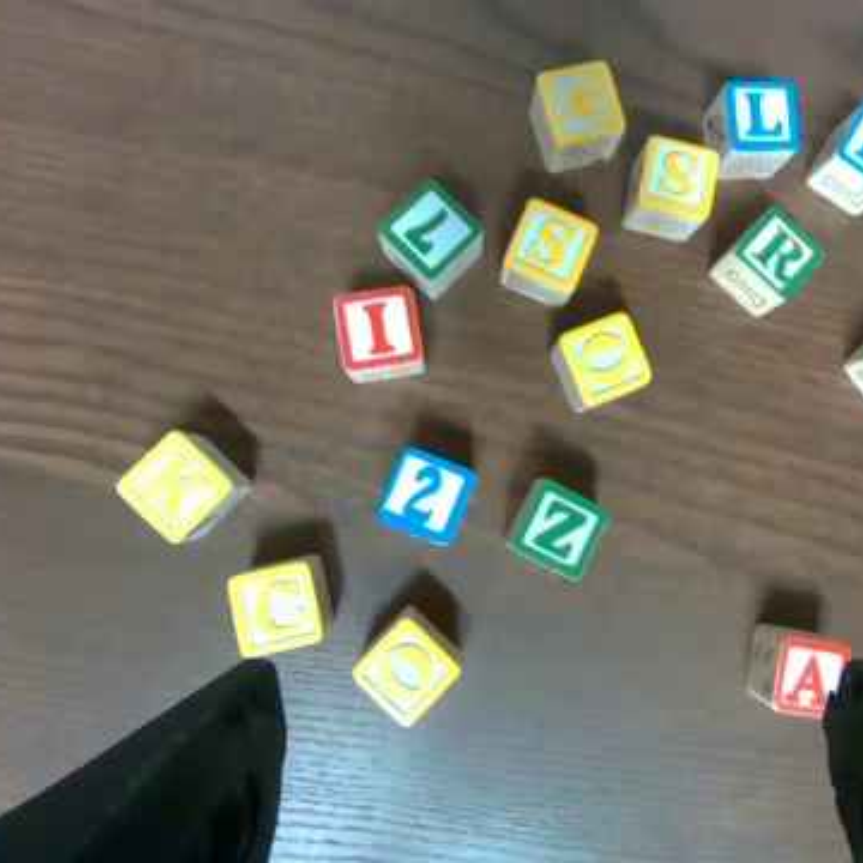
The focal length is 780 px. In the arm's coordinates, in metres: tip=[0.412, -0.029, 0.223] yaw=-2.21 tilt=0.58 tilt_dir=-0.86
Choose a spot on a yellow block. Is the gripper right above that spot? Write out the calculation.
Yellow block: pixel (578, 92)
Going straight down, the gripper lands at: (464, 572)
Gap right in the image ≈ 0.039 m
Gap up in the image ≈ 0.192 m
Image right, in the arm's axes = (cos(yaw), sin(yaw)) = (cos(-2.21), sin(-2.21)) = (-0.597, -0.803)
Image up, in the arm's axes = (-sin(yaw), cos(yaw)) = (0.803, -0.597)
Move = gap right × image right + gap up × image up = 0.039 × (-0.597, -0.803) + 0.192 × (0.803, -0.597) = (0.131, -0.146) m
Goal = tip + move = (0.412, -0.029) + (0.131, -0.146) = (0.543, -0.175) m
Distance to move = √(0.131² + (-0.146)²) = 0.196 m
Lined up (within 0.02 m)? 0.196 ≥ 0.02, so no
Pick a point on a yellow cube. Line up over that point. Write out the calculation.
Yellow cube: pixel (408, 670)
Going straight down, the gripper lands at: (464, 572)
Gap right in the image ≈ -0.021 m
Gap up in the image ≈ -0.033 m
Image right, in the arm's axes = (cos(yaw), sin(yaw)) = (cos(-2.21), sin(-2.21)) = (-0.597, -0.803)
Image up, in the arm's axes = (-sin(yaw), cos(yaw)) = (0.803, -0.597)
Move = gap right × image right + gap up × image up = -0.021 × (-0.597, -0.803) + (-0.033) × (0.803, -0.597) = (-0.014, 0.037) m
Goal = tip + move = (0.412, -0.029) + (-0.014, 0.037) = (0.398, 0.008) m
Distance to move = √((-0.014)² + 0.037²) = 0.040 m
Lined up before the move (within 0.02 m)? 0.040 ≥ 0.02, so no
